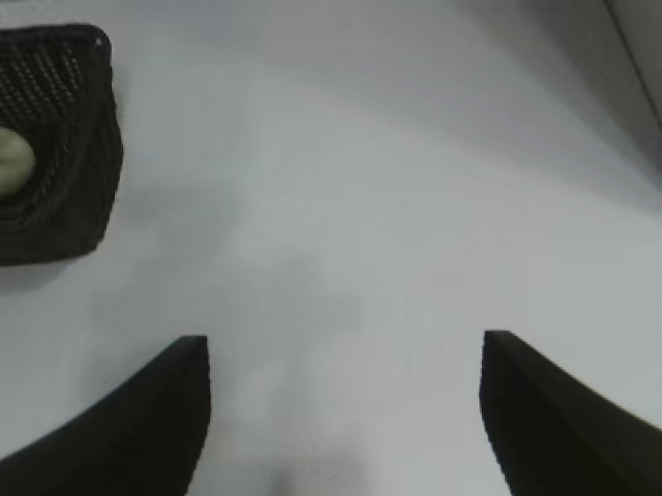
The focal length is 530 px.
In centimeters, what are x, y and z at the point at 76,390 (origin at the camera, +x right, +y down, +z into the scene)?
(-16.4, 9.7, 33.9)

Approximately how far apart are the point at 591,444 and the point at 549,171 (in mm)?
416

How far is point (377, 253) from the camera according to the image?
40.3 cm

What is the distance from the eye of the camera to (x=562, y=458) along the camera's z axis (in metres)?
0.083

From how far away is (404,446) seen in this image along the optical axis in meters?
0.315

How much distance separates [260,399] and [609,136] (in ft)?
1.242

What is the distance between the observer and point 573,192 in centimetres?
43.7

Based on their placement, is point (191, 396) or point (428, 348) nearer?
point (191, 396)

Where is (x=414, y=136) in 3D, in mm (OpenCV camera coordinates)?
(72, -91, 482)

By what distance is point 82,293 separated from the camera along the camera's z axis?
15.16 inches

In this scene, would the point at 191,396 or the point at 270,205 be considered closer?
the point at 191,396

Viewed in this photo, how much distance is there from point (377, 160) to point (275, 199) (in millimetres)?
97

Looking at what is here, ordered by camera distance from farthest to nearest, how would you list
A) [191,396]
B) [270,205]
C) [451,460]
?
1. [270,205]
2. [451,460]
3. [191,396]

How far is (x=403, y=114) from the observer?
0.500m

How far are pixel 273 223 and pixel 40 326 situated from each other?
7.01 inches

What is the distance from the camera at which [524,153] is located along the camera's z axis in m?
0.467

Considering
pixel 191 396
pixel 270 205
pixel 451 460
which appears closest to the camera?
pixel 191 396

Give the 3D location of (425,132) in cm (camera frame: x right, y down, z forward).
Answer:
(8.3, -9.5, 48.6)

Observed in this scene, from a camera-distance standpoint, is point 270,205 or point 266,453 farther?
point 270,205

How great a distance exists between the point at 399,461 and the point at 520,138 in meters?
0.305

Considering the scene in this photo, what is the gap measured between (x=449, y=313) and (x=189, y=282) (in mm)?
188

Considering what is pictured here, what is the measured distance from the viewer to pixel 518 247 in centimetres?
40.3

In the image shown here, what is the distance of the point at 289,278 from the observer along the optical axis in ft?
1.281
